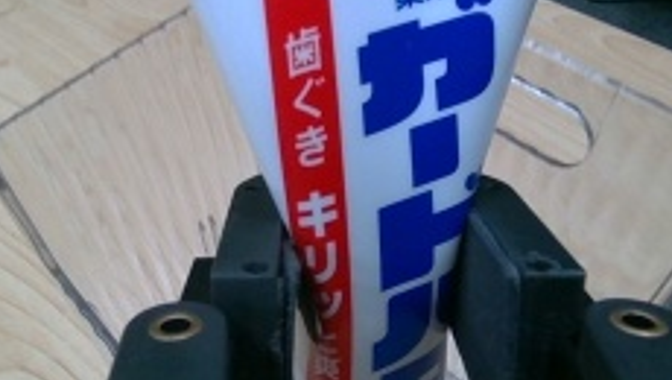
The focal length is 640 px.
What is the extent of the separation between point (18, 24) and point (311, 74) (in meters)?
0.330

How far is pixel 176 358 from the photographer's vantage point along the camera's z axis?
0.064m

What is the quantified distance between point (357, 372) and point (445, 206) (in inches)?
1.09

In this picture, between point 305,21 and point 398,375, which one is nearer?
point 305,21

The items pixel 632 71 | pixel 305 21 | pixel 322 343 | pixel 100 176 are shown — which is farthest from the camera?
pixel 632 71

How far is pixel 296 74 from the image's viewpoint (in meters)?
0.068

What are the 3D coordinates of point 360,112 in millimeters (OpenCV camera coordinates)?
(3, -9, 71)

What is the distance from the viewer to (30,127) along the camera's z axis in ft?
0.407

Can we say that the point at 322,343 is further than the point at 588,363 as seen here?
Yes

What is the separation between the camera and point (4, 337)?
0.209 meters

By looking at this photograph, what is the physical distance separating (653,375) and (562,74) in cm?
7.5

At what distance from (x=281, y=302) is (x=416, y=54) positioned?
3.2 cm

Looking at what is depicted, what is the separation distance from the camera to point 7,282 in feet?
0.735

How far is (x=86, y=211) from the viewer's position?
0.140 metres

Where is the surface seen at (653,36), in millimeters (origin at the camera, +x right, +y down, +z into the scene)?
(731, -355, 1477)

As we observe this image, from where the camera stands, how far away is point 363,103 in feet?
0.230

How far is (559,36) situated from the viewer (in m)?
0.331

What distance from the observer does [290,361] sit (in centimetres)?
8.2

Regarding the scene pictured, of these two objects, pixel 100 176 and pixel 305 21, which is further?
pixel 100 176

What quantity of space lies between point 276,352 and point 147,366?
0.059ft

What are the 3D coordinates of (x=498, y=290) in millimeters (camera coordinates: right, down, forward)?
(19, 12, 77)

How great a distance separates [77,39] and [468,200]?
0.300 metres

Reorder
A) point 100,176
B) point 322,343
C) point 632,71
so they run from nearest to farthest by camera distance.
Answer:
point 322,343 → point 100,176 → point 632,71
